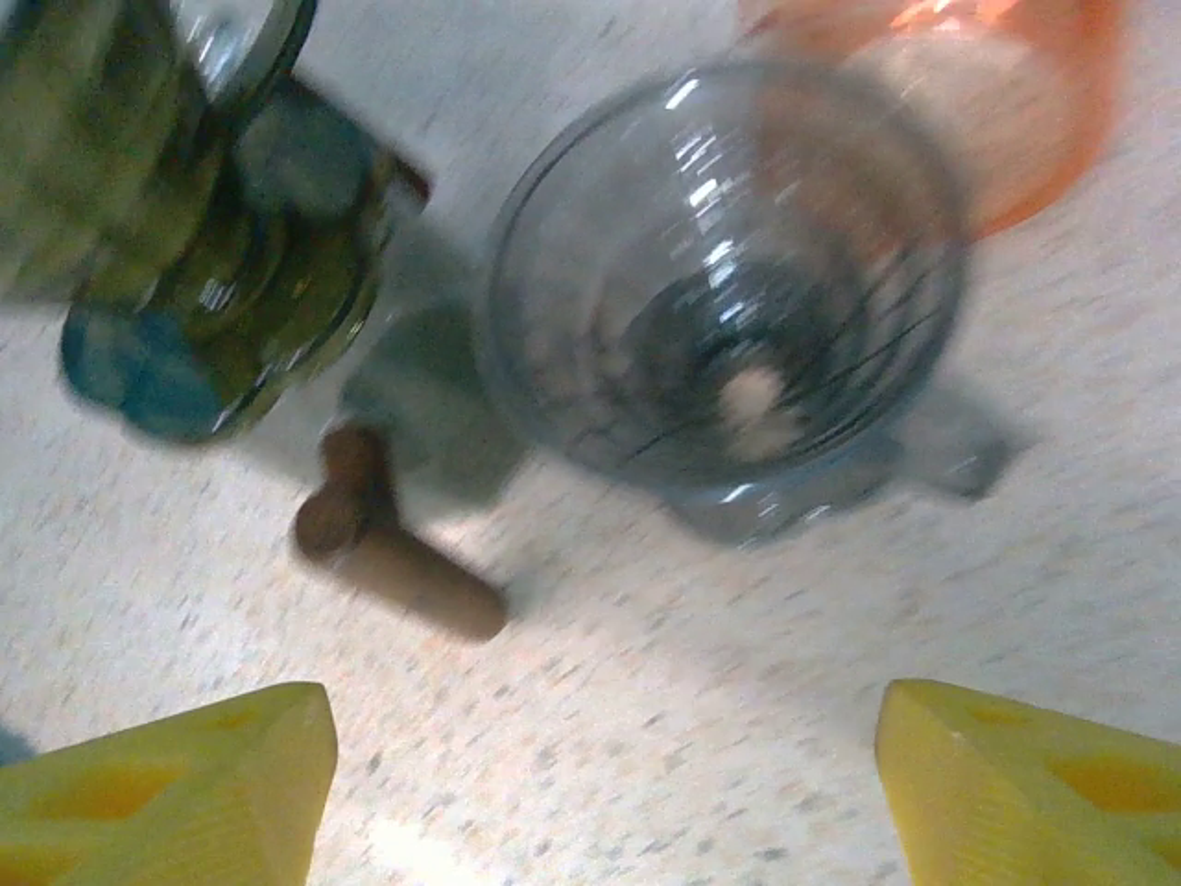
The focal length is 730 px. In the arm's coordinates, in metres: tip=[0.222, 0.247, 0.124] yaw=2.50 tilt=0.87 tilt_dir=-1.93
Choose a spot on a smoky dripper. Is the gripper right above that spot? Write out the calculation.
Smoky dripper: pixel (722, 275)
Where the gripper would land: (738, 721)
Gap right in the picture ≈ 0.010 m, after correcting for the viewing angle (in raw pixels, the point is left of the landing spot)
Gap up in the picture ≈ 0.115 m
Picture right, in the arm's axes = (cos(yaw), sin(yaw)) = (cos(2.50), sin(2.50)) = (-0.801, 0.598)
Picture up, in the arm's axes = (-sin(yaw), cos(yaw)) = (-0.598, -0.801)
Move = gap right × picture right + gap up × picture up = 0.010 × (-0.801, 0.598) + 0.115 × (-0.598, -0.801) = (-0.077, -0.086) m
Target = tip + move = (0.222, 0.247) + (-0.077, -0.086) = (0.145, 0.161) m
Length of the move = √((-0.077)² + (-0.086)²) = 0.115 m
Lined up (within 0.02 m)? 0.115 ≥ 0.02, so no
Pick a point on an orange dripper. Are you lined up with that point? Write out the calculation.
Orange dripper: pixel (977, 95)
Where the gripper would land: (738, 721)
Gap right in the picture ≈ 0.094 m
Gap up in the picture ≈ 0.190 m
Picture right, in the arm's axes = (cos(yaw), sin(yaw)) = (cos(2.50), sin(2.50)) = (-0.801, 0.598)
Picture up, in the arm's axes = (-sin(yaw), cos(yaw)) = (-0.598, -0.801)
Move = gap right × picture right + gap up × picture up = 0.094 × (-0.801, 0.598) + 0.190 × (-0.598, -0.801) = (-0.189, -0.096) m
Target = tip + move = (0.222, 0.247) + (-0.189, -0.096) = (0.033, 0.151) m
Length of the move = √((-0.189)² + (-0.096)²) = 0.212 m
Lined up (within 0.02 m)? 0.212 ≥ 0.02, so no
